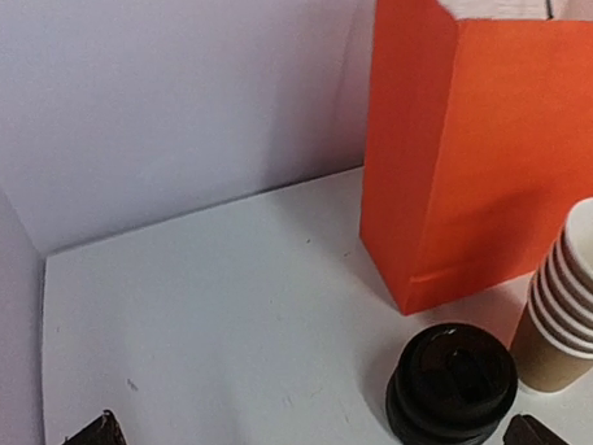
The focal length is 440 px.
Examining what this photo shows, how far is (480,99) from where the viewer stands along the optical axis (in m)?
0.23

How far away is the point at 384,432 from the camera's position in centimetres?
31.6

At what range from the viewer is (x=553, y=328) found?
0.25 m

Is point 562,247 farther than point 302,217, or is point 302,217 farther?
point 302,217

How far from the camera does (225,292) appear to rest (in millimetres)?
429

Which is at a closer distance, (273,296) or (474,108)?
(474,108)

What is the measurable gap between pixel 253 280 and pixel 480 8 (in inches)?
12.93

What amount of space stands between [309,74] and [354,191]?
0.482 feet

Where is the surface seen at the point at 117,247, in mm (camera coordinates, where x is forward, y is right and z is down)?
(485, -208, 29)

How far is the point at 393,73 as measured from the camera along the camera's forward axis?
28.2cm

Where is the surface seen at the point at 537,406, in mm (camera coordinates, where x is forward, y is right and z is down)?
(310, 200, 155)

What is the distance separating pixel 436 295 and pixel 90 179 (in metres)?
0.37

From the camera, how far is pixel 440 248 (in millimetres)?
327

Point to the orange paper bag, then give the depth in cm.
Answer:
(500,138), 26.0 cm

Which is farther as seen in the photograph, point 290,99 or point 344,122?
point 344,122

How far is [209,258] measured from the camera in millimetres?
461

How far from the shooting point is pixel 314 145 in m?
0.53

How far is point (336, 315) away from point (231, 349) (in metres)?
0.10
